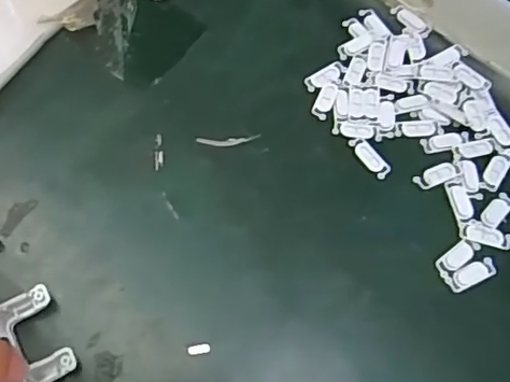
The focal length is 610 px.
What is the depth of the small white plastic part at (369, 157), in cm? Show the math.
Edges: (355, 142), (386, 176)
Physical size: about 2.3 cm
Apparent size = sqrt((386 - 355)^2 + (176 - 142)^2) = 46 px
Distance = focal length * physical size / apparent size = 610 * 2.3 / 46 = 30.5 cm
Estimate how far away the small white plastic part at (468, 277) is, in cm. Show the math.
Edges: (448, 285), (493, 263)
Physical size: about 2.2 cm
Apparent size = sqrt((493 - 448)^2 + (285 - 263)^2) = 50 px
Distance = focal length * physical size / apparent size = 610 * 2.2 / 50 = 26.8 cm
